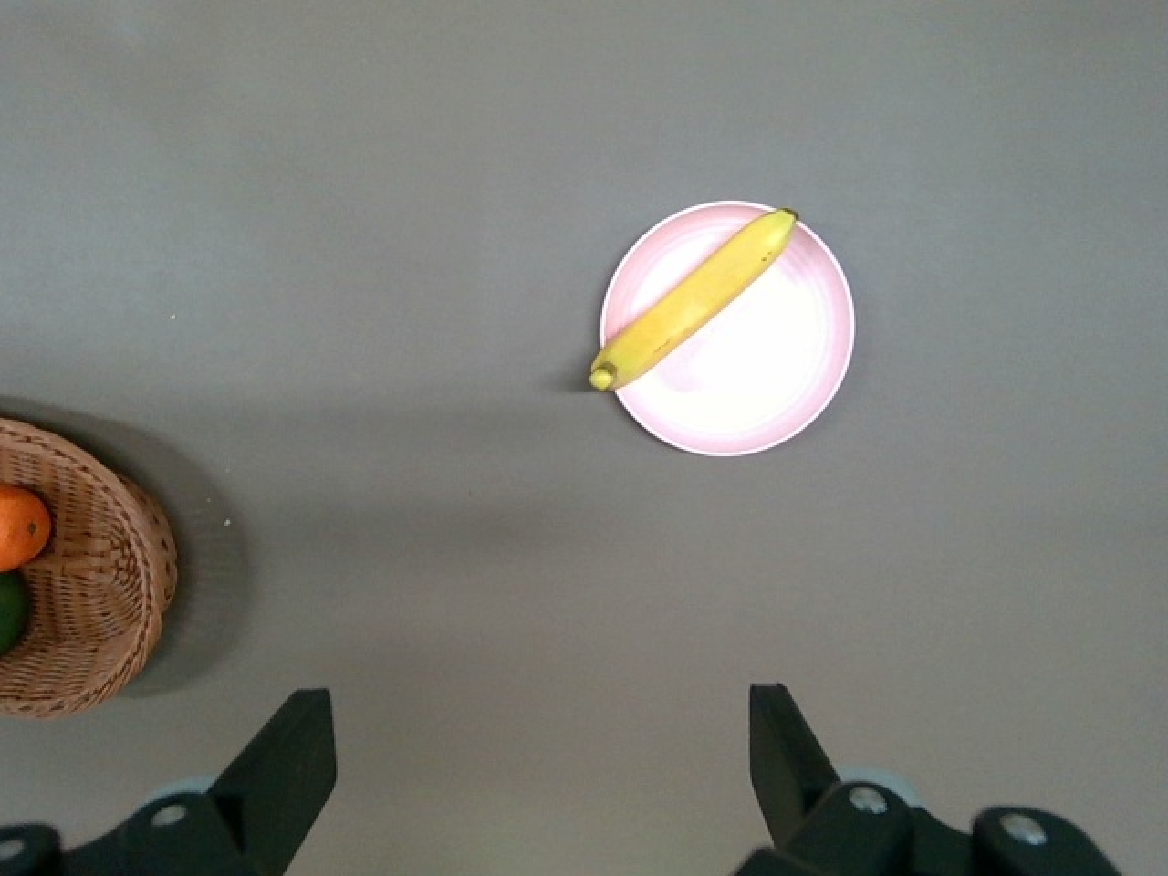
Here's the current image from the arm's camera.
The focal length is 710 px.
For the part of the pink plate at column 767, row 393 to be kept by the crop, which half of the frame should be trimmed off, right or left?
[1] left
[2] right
1
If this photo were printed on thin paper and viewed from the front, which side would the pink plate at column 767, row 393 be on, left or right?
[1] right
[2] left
1
